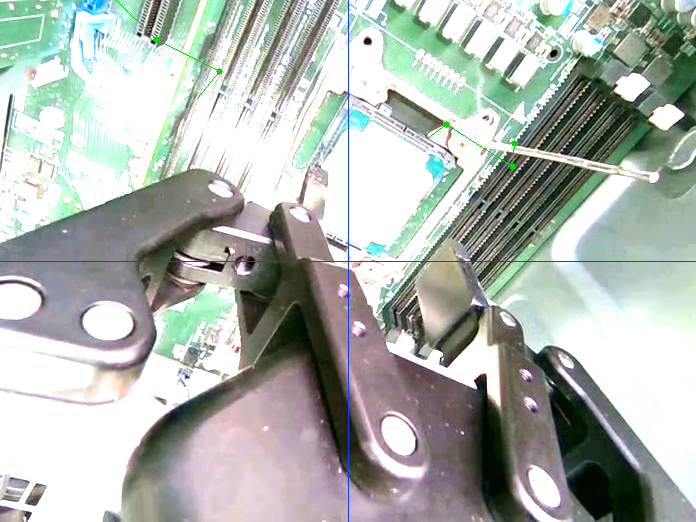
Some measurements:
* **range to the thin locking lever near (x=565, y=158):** 132 millimeters
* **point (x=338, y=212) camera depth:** 183 millimeters
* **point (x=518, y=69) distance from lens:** 156 millimeters
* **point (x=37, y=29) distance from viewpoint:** 118 millimeters
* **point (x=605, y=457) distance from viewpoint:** 96 millimeters
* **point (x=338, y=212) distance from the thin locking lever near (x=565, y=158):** 88 millimeters
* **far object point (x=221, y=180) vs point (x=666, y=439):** point (x=666, y=439)
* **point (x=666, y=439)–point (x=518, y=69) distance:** 131 millimeters
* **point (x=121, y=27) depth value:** 149 millimeters
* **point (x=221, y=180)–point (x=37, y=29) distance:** 72 millimeters
